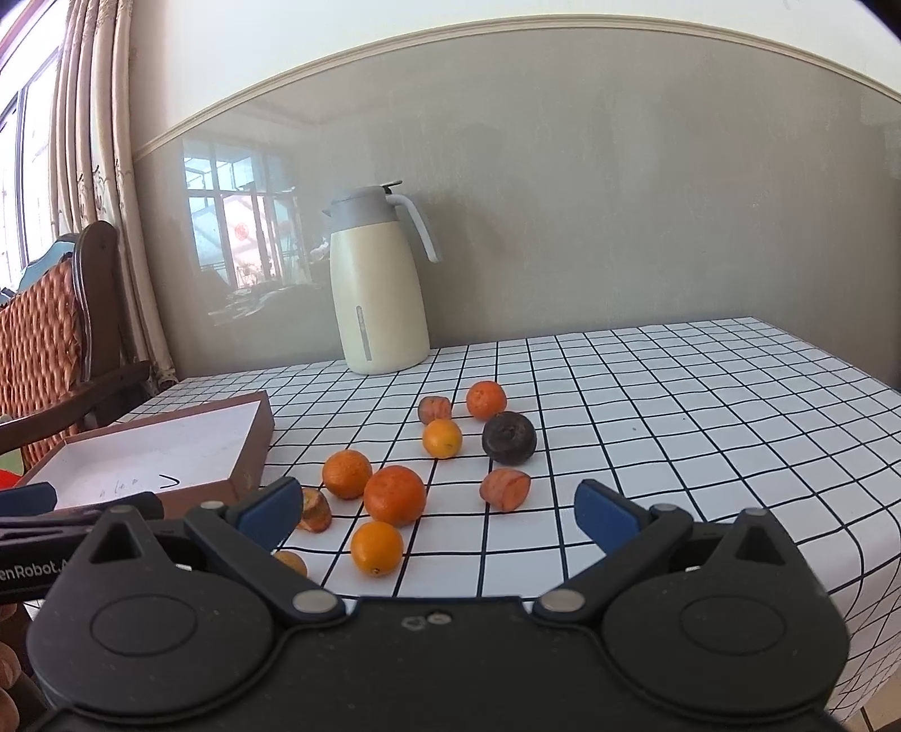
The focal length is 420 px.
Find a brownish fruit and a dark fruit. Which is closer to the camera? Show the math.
Brownish fruit: pixel (505, 486), depth ≈ 26.3 cm
Dark fruit: pixel (508, 436), depth ≈ 32.3 cm
Comparison: 26.3 < 32.3
Closer: brownish fruit
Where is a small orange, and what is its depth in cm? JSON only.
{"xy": [348, 468], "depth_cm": 30.6}
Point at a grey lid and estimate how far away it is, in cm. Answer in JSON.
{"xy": [358, 206], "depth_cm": 54.4}
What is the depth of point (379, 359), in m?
0.60
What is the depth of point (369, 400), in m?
0.52
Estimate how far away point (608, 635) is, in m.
0.05
